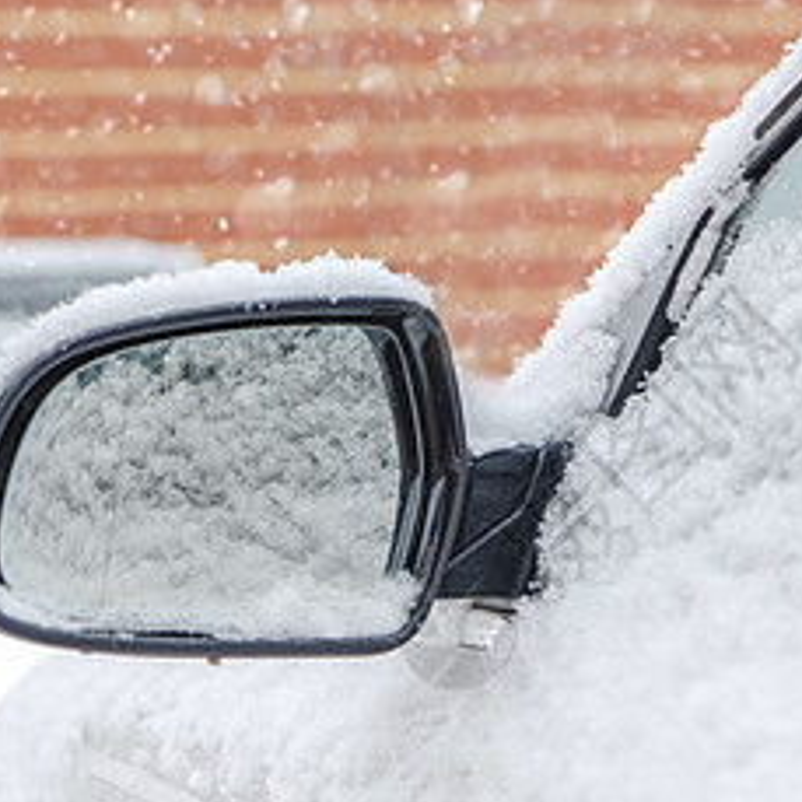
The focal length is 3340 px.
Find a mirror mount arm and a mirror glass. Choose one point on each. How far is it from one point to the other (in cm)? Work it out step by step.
Mirror mount arm: pixel (502, 523), depth ~ 144.7 cm
Mirror glass: pixel (211, 492), depth ~ 149.5 cm
Offset in the image plane ~ 13.2 cm
Depth offset = 149.5 - 144.7 = 4.8 cm
Total distance = sqrt(offset in the image plane**2 + depth offset**2) = sqrt(13.2**2 + 4.8**2) = 14.0 cm
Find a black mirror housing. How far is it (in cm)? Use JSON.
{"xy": [82, 355], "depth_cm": 146.9}
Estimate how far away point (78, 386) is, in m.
1.504
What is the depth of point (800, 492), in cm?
130.8
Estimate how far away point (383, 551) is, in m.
1.457
